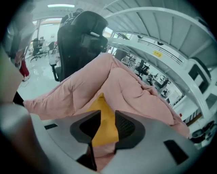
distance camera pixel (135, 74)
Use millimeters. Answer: About 228 millimeters.
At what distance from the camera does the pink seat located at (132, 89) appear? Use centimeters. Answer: About 18.2 centimeters.
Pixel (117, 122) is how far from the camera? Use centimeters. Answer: About 9.7 centimeters.
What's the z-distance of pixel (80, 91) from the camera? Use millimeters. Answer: About 263 millimeters.
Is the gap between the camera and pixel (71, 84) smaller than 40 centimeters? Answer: Yep.
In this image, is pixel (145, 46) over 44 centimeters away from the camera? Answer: Nope.
